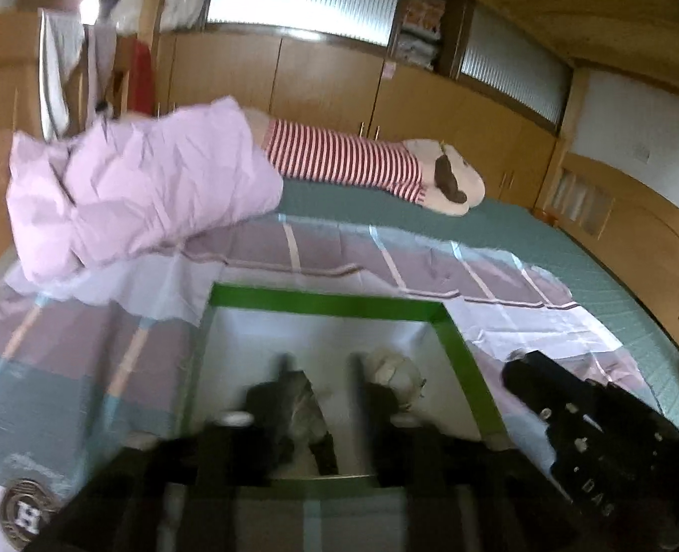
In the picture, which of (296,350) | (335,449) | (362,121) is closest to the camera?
(335,449)

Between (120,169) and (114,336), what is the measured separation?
29.1cm

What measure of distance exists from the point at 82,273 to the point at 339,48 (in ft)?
3.441

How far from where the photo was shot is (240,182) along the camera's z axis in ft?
1.741

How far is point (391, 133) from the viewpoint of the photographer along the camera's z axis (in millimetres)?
1105

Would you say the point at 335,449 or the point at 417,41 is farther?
the point at 417,41

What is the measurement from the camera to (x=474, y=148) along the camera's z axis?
3.931ft

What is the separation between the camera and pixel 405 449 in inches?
2.60

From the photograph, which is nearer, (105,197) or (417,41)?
(105,197)

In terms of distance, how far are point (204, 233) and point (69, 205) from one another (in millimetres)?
252

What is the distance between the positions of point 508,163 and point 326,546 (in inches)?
62.06

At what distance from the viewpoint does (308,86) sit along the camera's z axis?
3.098ft

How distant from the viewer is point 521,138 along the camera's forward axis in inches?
47.41

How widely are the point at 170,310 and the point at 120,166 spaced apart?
276 mm

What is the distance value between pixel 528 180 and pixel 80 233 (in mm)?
1764

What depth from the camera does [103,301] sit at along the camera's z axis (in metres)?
0.314

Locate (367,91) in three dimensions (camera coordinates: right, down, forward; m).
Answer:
(0.114, -0.686, 0.993)

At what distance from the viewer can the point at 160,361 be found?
0.281 meters

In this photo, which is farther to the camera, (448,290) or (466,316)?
(448,290)

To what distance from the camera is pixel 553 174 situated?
1287 millimetres

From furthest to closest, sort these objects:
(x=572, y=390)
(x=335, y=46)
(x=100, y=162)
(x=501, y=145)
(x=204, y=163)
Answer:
(x=501, y=145), (x=335, y=46), (x=204, y=163), (x=100, y=162), (x=572, y=390)

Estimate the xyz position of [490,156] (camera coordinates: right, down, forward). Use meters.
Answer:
(0.710, -0.557, 1.233)

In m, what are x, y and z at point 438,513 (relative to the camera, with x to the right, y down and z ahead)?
(0.020, 0.046, 0.044)
